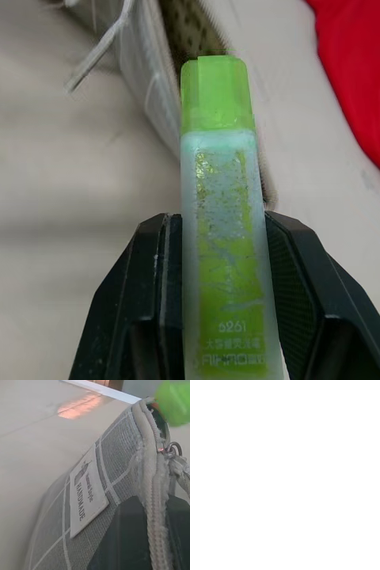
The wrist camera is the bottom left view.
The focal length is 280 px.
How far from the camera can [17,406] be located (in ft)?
1.525

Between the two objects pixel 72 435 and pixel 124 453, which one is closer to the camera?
pixel 124 453

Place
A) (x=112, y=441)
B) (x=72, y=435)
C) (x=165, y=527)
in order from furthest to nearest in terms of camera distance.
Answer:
1. (x=72, y=435)
2. (x=112, y=441)
3. (x=165, y=527)

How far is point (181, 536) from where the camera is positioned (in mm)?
64

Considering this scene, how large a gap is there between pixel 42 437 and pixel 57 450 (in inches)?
1.56

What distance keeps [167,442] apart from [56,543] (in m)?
0.076

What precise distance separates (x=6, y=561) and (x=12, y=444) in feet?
0.612

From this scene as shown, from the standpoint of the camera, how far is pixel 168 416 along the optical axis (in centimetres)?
15.8

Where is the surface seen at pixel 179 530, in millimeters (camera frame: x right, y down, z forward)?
(21, 14, 66)

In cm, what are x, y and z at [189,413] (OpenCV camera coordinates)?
(5.4, -3.5, 15.5)

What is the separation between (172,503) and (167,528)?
0.011 metres

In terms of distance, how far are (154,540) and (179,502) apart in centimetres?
1.7

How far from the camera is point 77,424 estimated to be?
45.0 centimetres

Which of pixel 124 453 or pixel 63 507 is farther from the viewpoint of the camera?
pixel 63 507

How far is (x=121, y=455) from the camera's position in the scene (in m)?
0.134

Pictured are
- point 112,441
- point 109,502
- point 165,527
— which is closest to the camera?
point 165,527

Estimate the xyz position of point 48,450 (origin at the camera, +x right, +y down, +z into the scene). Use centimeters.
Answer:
(-5.5, -3.0, 34.9)

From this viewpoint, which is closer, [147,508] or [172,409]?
[147,508]

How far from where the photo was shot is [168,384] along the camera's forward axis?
159mm

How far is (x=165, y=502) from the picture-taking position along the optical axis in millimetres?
76

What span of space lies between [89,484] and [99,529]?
0.117ft

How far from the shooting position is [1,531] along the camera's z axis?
0.213m

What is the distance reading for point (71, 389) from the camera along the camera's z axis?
64.0cm
